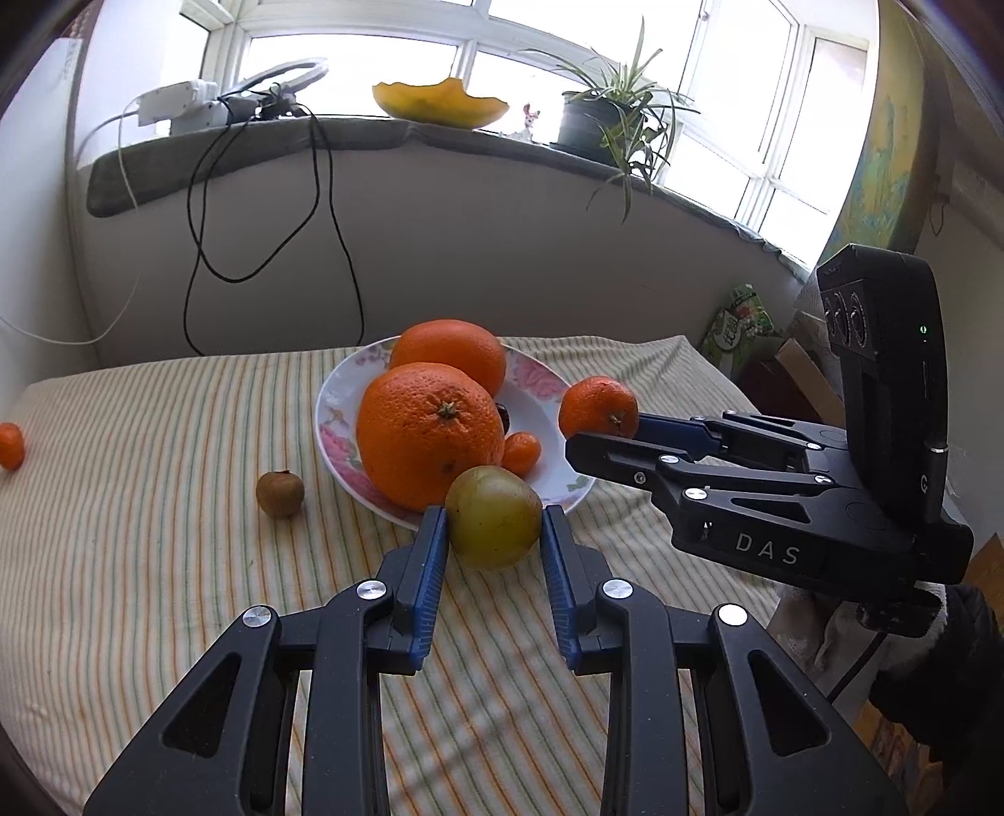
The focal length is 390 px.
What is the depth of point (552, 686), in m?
0.147
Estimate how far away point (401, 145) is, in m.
0.352
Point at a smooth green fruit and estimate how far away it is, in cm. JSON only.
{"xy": [493, 516], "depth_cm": 10.7}
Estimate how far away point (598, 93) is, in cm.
37.8
